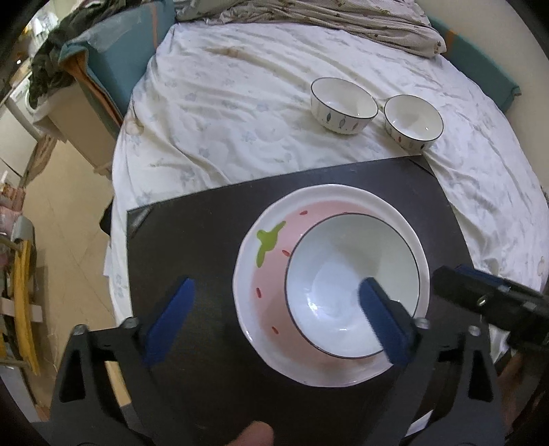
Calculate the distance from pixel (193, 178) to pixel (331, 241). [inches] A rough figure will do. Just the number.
8
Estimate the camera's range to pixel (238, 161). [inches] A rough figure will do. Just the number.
11
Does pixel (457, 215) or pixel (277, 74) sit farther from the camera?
pixel (277, 74)
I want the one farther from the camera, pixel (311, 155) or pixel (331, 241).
pixel (311, 155)
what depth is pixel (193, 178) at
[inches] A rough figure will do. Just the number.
10
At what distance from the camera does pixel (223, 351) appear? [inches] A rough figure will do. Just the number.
7
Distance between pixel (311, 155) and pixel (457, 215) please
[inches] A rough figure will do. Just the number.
11
